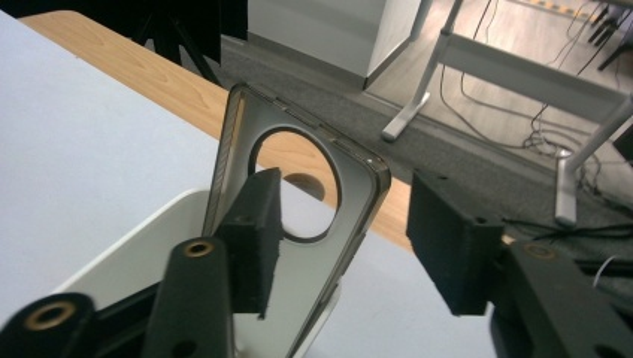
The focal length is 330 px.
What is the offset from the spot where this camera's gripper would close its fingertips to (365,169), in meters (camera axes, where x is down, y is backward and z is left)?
(-0.010, -0.004, -0.009)

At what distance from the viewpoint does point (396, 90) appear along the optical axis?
70.51 inches

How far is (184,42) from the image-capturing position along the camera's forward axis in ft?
4.66

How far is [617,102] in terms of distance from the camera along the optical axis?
1.29m

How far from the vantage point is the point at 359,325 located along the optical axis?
0.23 m

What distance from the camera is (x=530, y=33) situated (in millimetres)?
2772

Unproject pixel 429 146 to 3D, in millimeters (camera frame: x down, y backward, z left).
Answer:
(-145, -1491, -521)

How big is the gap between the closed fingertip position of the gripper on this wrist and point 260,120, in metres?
0.05

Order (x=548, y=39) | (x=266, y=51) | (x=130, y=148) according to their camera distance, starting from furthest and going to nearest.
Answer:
(x=548, y=39)
(x=266, y=51)
(x=130, y=148)

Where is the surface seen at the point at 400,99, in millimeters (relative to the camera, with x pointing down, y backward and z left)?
(-424, -1734, -454)

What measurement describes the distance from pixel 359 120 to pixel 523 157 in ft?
2.67

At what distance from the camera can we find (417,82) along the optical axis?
1891 millimetres

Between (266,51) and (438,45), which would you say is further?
(266,51)

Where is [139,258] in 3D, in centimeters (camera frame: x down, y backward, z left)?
(4.1, -16.3, 8.9)

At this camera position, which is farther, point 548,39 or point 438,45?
point 548,39

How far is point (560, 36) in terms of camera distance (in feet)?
9.38

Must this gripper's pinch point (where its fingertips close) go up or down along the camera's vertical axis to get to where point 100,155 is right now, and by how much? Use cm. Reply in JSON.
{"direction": "up", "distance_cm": 2.8}

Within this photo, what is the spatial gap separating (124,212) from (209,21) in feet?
4.20

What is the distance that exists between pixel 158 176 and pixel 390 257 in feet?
0.73

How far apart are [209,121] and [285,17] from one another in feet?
4.86

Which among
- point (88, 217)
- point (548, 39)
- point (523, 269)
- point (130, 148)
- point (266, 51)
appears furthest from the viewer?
point (548, 39)

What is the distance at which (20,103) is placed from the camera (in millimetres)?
344

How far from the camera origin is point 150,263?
0.17 metres

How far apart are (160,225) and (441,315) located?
0.693 feet

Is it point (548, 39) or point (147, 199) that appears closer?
point (147, 199)

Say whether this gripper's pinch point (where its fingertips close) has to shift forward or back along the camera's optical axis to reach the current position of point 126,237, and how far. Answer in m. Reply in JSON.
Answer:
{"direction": "forward", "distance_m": 0.039}

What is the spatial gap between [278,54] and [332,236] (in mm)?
1863
